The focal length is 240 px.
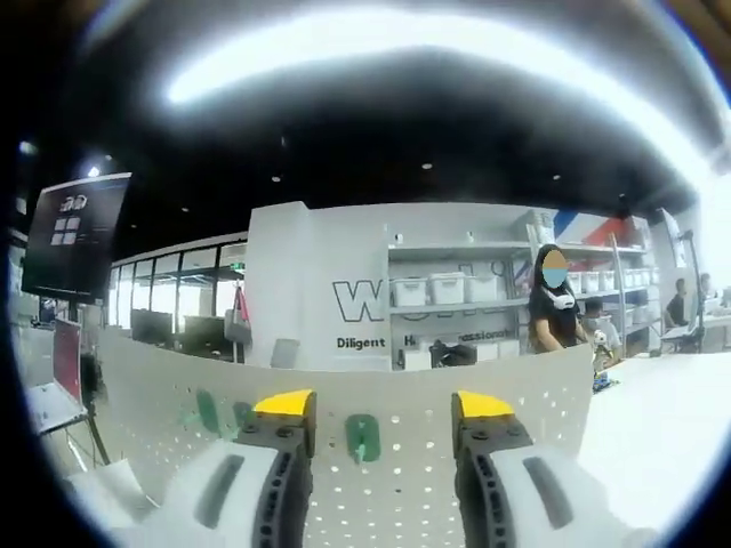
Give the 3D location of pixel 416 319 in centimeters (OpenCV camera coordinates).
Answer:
(37.7, 40.1, 249.6)

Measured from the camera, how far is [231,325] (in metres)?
2.313

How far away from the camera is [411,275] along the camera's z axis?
2626 millimetres

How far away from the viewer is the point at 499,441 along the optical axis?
7.3 cm

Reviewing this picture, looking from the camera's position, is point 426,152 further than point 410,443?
Yes

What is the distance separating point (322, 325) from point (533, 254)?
2.408m

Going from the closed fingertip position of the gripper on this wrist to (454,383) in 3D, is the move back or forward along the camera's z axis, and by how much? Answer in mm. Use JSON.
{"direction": "forward", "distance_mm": 34}

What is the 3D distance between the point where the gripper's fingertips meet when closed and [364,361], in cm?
258.0

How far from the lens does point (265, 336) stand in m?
2.474

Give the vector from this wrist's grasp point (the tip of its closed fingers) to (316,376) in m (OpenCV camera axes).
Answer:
(-0.059, 0.016, 0.040)

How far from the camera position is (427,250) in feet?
7.426

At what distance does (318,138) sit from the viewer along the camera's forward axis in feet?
6.090

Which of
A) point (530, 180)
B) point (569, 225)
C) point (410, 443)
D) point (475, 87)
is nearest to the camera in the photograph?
point (410, 443)

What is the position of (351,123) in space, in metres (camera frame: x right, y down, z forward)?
(-0.246, -1.330, 1.728)

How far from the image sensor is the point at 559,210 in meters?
2.827

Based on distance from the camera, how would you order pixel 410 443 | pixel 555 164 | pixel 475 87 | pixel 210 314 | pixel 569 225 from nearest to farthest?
pixel 410 443 → pixel 475 87 → pixel 555 164 → pixel 569 225 → pixel 210 314

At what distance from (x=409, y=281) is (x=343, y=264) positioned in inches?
39.49

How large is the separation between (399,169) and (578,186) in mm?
2520

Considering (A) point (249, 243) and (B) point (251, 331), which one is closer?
(B) point (251, 331)

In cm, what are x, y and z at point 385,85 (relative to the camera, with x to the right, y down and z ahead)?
(3.8, -143.8, 134.5)

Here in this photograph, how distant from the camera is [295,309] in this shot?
8.336 ft

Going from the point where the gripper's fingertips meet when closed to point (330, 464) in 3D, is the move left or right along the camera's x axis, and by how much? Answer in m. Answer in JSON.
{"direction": "left", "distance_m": 0.052}

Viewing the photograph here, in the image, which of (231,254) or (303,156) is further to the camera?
(231,254)

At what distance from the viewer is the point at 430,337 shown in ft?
8.083

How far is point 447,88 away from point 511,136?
0.860 metres

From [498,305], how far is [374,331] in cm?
134.1

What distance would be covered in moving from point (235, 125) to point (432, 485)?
2.430m
